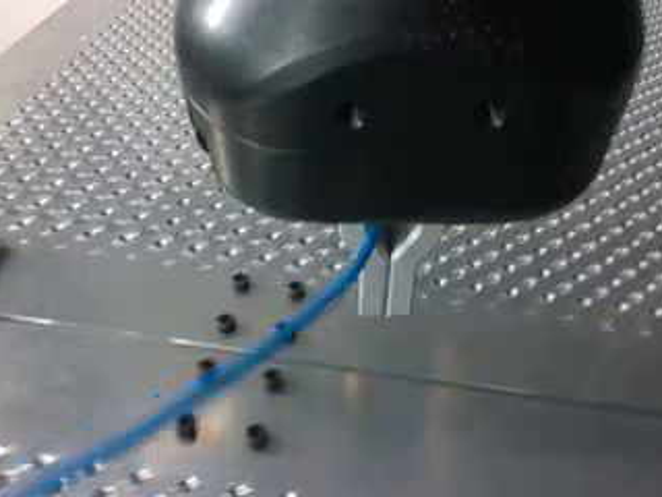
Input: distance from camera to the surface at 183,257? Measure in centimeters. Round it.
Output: Approx. 35 cm
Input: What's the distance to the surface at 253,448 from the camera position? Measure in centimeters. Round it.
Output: Approx. 26 cm
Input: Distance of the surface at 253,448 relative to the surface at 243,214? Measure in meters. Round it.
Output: Approx. 0.16 m
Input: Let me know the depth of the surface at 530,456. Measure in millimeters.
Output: Approx. 269 mm
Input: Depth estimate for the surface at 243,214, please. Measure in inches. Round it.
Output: Approx. 15 in
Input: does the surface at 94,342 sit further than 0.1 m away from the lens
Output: Yes
